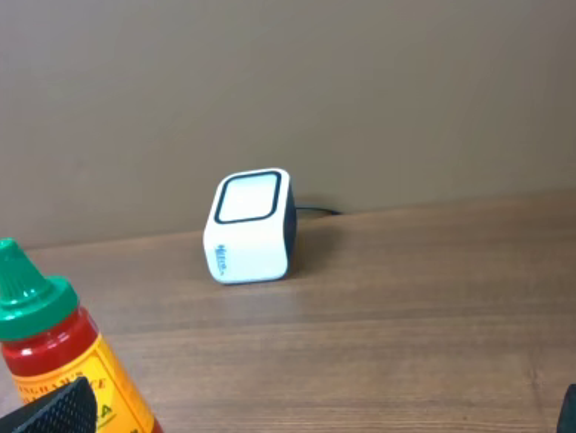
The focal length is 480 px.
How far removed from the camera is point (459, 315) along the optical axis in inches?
15.64

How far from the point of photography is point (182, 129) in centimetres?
63.5

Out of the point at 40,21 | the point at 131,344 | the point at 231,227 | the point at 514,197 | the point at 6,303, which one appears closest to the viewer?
the point at 6,303

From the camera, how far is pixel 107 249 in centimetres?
70.5

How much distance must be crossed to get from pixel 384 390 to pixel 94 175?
523 millimetres

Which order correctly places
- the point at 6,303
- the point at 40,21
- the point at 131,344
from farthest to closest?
1. the point at 40,21
2. the point at 131,344
3. the point at 6,303

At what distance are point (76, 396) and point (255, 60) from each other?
0.531m

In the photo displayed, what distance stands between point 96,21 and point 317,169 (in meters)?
0.317

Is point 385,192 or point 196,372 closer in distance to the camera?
point 196,372

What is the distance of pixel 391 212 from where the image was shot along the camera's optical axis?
608 mm

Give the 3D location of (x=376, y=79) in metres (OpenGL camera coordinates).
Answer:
(0.104, 0.158, -0.554)

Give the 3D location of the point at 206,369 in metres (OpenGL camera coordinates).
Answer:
(-0.068, -0.130, -0.409)

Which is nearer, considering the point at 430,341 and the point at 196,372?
the point at 430,341

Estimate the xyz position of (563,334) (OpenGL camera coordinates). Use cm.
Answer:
(21.2, -9.0, -34.9)

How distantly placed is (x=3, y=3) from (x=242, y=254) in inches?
16.87

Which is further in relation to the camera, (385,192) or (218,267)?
(385,192)

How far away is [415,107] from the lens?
0.558 meters

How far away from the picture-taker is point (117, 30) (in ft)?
1.954

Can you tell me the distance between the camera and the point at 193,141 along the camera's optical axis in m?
0.639

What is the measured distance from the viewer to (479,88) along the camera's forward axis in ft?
1.749

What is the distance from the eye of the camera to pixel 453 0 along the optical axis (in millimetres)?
501

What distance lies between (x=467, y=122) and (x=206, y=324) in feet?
1.213

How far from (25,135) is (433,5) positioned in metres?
0.556
